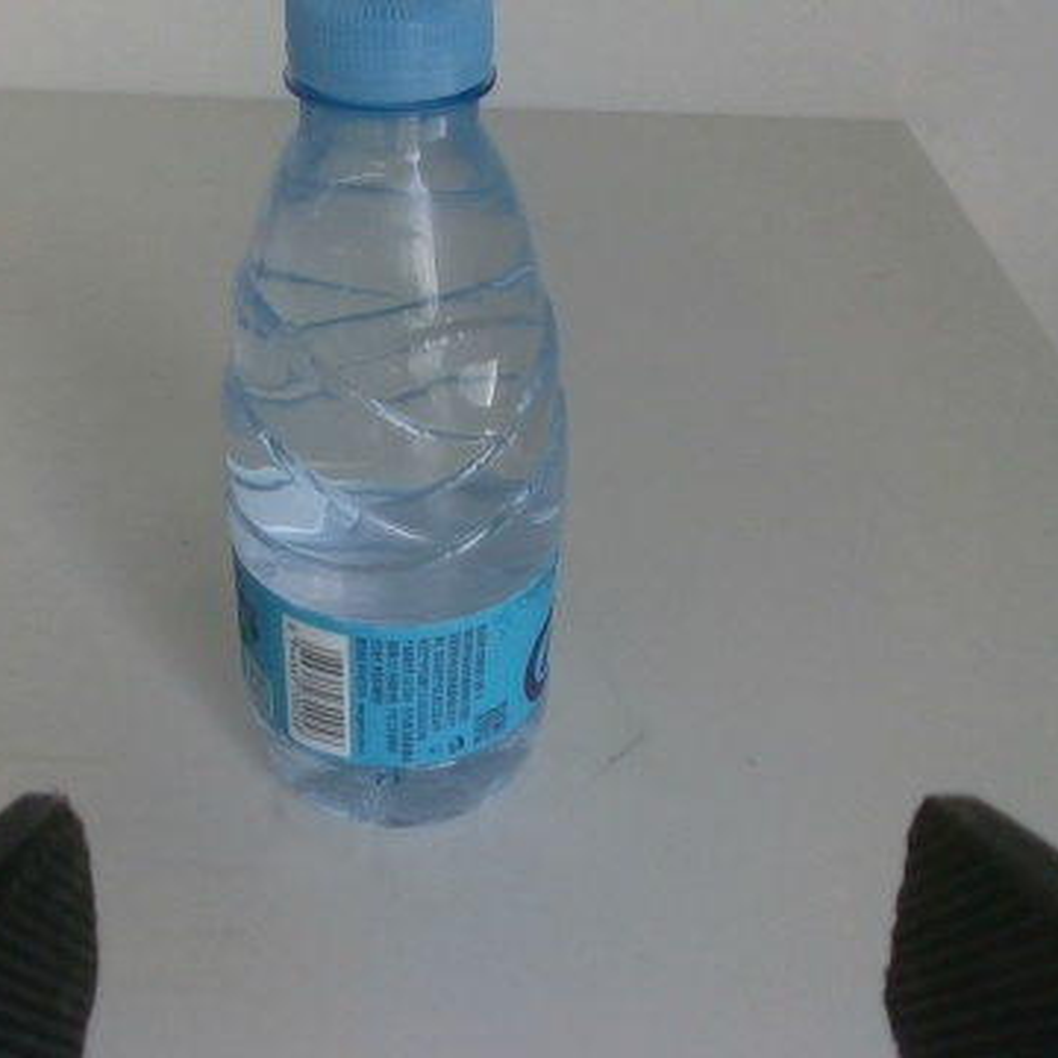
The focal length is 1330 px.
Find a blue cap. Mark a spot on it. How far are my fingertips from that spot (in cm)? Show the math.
Where the fingertips would meet: at (505, 879), depth ≈ 11.9 cm
Blue cap: at (383, 54), depth ≈ 19.4 cm
Ahead = object depth - fingertip depth = 19.4 - 11.9 = 7.5 cm
Right of the fingertips ≈ -1.4 cm
Down from the fingertips ≈ -10.0 cm
Total distance = √(ahead² + right² + down²) = √(7.5² + (-1.4)² + (-10.0)²) = 12.6 cm
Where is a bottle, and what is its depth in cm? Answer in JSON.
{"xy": [389, 380], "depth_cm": 21.9}
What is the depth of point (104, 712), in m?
0.310
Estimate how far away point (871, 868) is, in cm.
28.4
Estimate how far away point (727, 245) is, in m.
0.509
